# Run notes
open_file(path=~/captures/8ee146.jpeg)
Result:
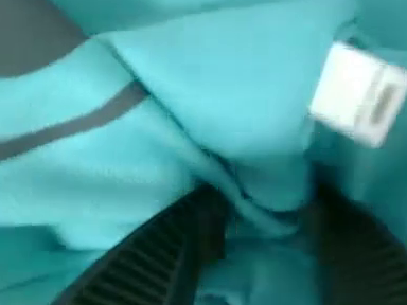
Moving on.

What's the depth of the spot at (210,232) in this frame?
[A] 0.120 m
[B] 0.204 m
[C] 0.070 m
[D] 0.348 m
[A] 0.120 m

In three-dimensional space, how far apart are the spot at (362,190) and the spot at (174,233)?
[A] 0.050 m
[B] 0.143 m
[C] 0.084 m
[A] 0.050 m

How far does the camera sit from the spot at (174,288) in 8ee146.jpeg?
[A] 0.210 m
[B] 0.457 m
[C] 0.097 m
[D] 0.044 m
[C] 0.097 m

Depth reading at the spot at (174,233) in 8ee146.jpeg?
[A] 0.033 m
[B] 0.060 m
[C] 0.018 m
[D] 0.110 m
[D] 0.110 m

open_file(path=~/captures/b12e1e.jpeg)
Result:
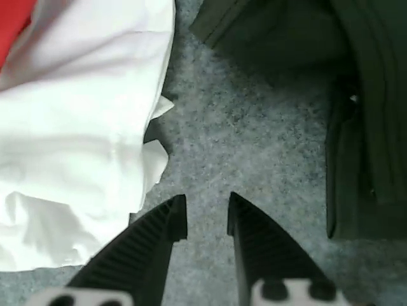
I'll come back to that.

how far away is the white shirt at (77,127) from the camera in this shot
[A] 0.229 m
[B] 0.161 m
[B] 0.161 m

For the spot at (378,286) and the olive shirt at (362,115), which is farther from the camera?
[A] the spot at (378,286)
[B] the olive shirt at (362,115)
[A] the spot at (378,286)

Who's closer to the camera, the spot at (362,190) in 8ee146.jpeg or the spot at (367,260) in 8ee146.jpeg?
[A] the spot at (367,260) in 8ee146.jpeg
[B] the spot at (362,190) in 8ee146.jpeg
[A] the spot at (367,260) in 8ee146.jpeg

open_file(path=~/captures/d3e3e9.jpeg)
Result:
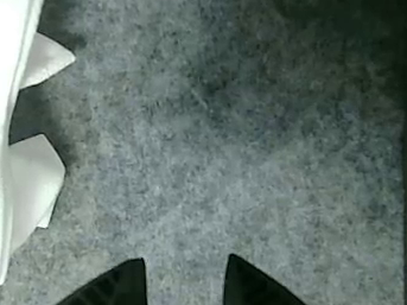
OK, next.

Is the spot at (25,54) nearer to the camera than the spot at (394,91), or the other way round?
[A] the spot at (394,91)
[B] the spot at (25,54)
[B] the spot at (25,54)

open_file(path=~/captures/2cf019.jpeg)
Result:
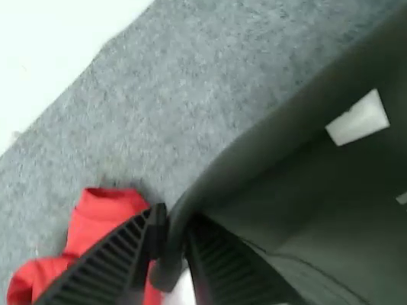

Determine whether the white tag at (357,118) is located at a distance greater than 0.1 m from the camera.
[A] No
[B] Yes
[B] Yes

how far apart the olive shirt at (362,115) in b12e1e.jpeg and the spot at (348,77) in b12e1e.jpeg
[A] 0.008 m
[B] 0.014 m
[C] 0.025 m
[C] 0.025 m

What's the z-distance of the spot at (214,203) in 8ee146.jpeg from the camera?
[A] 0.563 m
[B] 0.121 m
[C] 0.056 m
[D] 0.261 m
[B] 0.121 m

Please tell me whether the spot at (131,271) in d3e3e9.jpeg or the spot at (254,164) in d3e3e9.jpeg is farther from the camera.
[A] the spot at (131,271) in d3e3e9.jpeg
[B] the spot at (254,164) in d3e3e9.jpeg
[B] the spot at (254,164) in d3e3e9.jpeg

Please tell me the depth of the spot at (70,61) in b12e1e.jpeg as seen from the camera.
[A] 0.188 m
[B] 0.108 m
[A] 0.188 m

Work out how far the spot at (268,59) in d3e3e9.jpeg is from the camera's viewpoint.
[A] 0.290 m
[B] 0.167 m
[B] 0.167 m

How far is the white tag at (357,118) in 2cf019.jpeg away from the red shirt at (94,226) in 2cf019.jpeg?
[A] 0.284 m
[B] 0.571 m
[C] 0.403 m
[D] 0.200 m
[D] 0.200 m

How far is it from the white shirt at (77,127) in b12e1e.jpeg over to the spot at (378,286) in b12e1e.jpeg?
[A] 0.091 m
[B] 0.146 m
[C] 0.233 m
[C] 0.233 m

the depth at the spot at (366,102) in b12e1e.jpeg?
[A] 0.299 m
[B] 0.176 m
[B] 0.176 m

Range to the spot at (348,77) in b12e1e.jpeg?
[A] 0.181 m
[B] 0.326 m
[A] 0.181 m

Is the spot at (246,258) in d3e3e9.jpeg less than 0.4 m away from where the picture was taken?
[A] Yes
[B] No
[A] Yes

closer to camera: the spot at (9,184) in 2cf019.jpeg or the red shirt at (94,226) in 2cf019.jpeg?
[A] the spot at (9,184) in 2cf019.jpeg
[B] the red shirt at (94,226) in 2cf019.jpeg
[B] the red shirt at (94,226) in 2cf019.jpeg

